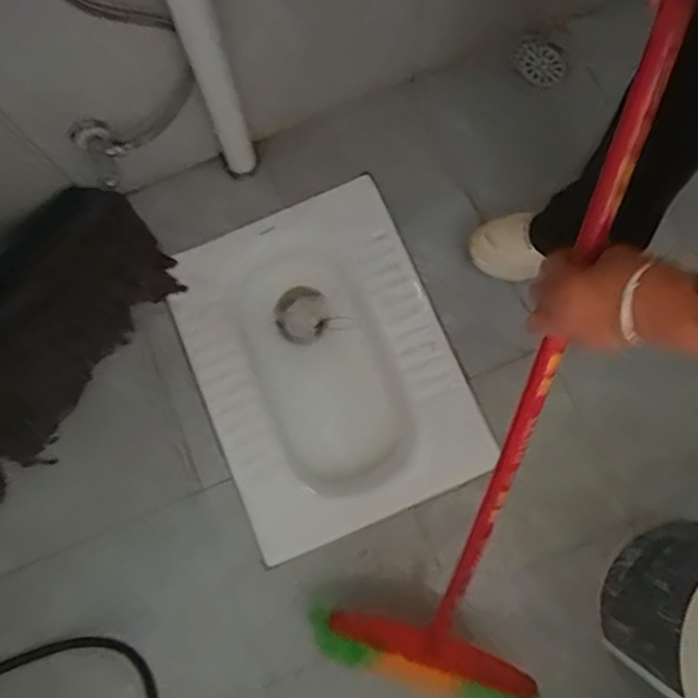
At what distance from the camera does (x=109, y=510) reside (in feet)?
3.147

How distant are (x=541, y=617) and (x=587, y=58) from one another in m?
0.943

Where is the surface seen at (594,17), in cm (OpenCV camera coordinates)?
(42.5, -57.4, 107.2)

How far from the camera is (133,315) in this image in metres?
1.008

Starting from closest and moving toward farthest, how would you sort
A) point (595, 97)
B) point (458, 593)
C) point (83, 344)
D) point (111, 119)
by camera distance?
point (458, 593), point (111, 119), point (83, 344), point (595, 97)

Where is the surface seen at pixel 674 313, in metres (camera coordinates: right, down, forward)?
(0.219, -0.024, 0.419)

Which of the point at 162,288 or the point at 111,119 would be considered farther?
the point at 162,288

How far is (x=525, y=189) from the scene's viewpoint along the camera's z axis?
1165 mm

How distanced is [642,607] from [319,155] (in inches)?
32.16

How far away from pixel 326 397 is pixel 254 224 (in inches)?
12.53

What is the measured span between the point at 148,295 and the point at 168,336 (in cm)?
7.7

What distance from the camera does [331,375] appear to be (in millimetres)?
1067

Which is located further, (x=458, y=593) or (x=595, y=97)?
(x=595, y=97)

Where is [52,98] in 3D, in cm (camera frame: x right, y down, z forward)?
(-36.2, -30.6, 75.0)

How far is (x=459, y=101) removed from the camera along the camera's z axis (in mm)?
1048

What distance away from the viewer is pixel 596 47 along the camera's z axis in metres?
1.095

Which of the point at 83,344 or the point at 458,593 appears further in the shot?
the point at 83,344

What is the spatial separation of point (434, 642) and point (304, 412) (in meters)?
0.412

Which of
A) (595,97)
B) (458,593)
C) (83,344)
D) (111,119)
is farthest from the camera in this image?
(595,97)

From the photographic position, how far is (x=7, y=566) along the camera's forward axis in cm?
93.1

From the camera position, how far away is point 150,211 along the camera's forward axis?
1120mm

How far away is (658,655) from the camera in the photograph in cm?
71.4

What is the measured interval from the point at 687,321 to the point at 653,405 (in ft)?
2.091
